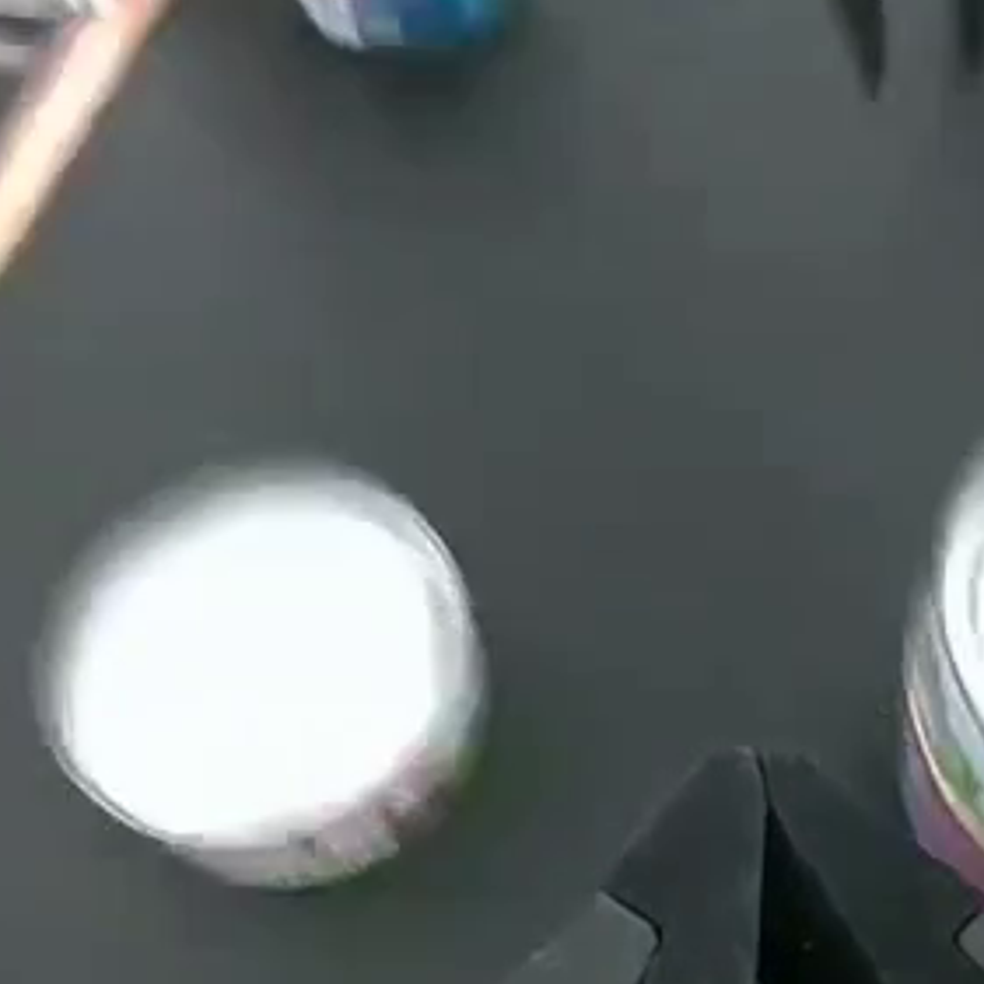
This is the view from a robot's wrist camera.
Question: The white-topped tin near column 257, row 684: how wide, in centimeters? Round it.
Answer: About 9 centimeters.

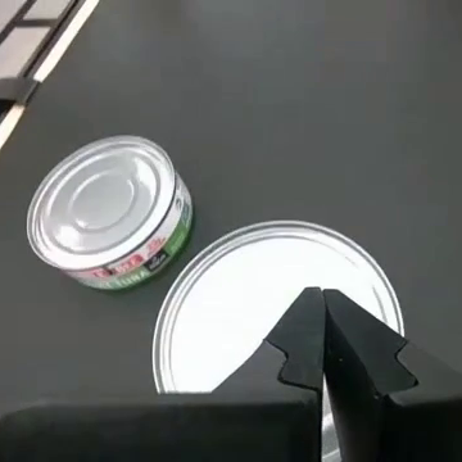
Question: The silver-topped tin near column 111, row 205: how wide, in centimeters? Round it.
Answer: About 8 centimeters.

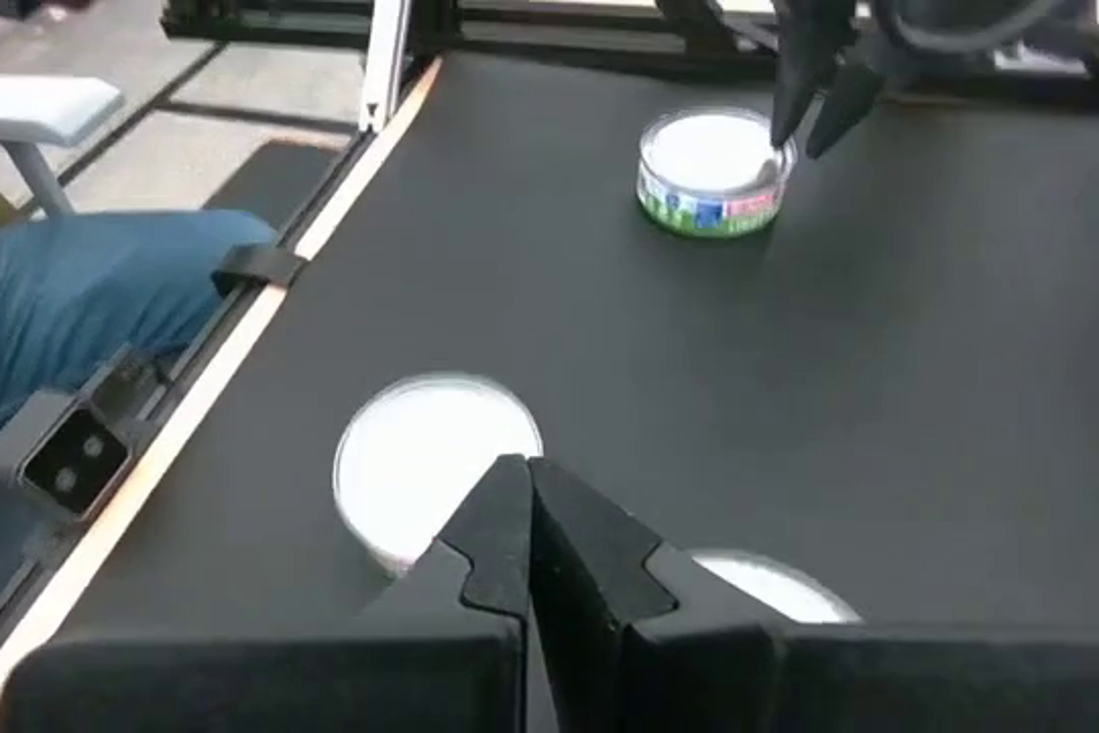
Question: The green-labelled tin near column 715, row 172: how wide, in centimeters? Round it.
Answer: About 8 centimeters.

